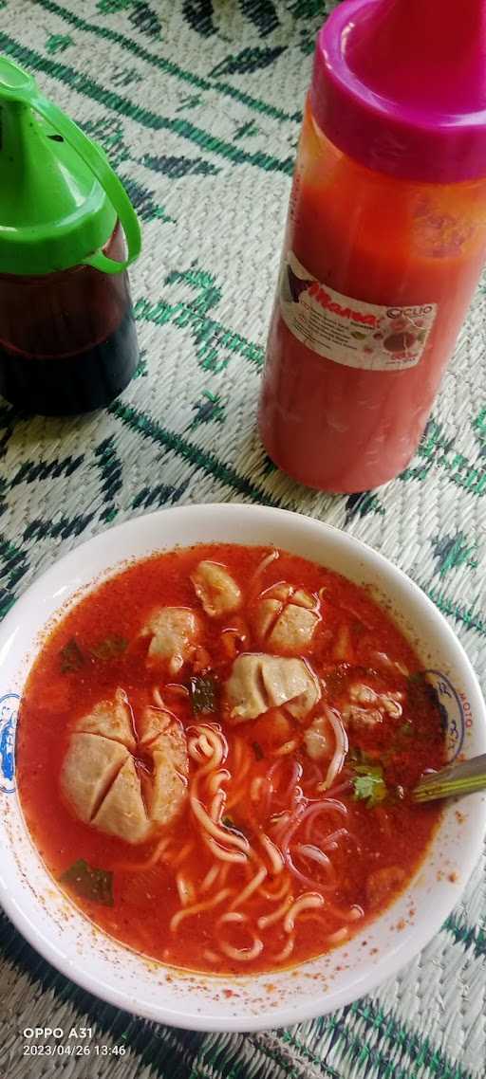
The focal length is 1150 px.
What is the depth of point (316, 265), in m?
0.420
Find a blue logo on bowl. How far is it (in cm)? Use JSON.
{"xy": [449, 711], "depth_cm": 43.6}
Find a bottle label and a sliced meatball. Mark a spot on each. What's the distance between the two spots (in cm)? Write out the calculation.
Bottle label: at (351, 323), depth ≈ 42.2 cm
Sliced meatball: at (126, 776), depth ≈ 43.0 cm
Difference across the image ≈ 18.7 cm
Depth difference = 43.0 - 42.2 = 0.8 cm
Distance = √(difference across the image² + depth difference²) = √(18.7² + 0.8²) = 18.7 cm
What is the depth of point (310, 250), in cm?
42.0
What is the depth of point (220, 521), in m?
0.468
